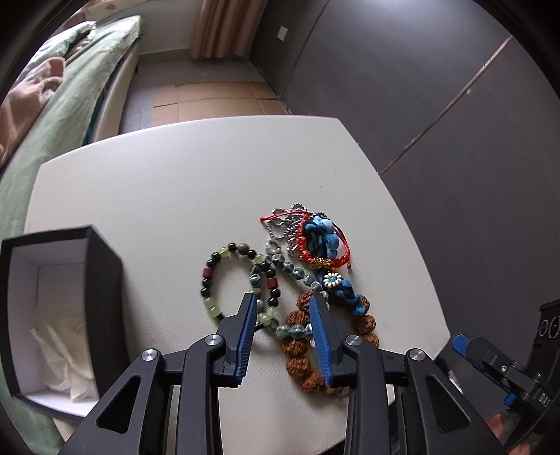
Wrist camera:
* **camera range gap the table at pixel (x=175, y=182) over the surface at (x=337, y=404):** 0.04 metres
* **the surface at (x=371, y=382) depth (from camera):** 0.05 metres
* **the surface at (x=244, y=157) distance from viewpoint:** 0.21 metres
